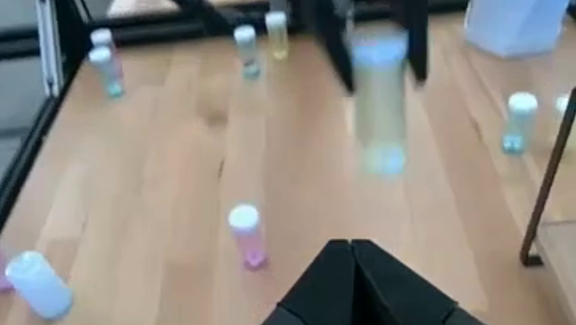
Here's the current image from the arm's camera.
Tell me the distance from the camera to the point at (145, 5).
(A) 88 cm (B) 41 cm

(A) 88 cm

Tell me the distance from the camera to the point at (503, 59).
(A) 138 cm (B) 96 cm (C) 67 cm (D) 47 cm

(C) 67 cm

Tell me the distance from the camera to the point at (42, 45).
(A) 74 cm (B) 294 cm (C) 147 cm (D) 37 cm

(A) 74 cm

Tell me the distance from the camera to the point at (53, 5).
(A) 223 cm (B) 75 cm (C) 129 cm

(B) 75 cm

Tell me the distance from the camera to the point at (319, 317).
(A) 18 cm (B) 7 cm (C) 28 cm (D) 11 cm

(B) 7 cm

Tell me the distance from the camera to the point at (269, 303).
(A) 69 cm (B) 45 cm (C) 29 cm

(B) 45 cm

